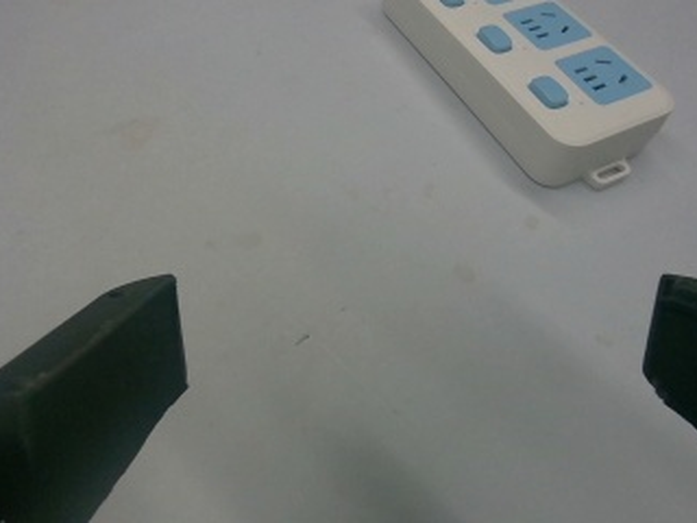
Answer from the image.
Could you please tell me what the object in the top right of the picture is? A white and blue power strip
Need depth of the strip located at (530, 81) from the camera. Answer in millimetres. 212 millimetres.
What's the z-distance of pixel (157, 242) from the camera? Answer in millimetres. 198 millimetres.
Could you estimate how far pixel (615, 192) is from the camera? Answer in millimetres. 216 millimetres.
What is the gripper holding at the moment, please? Nothing; it's open and empty
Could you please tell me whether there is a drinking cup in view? No, there isn't.
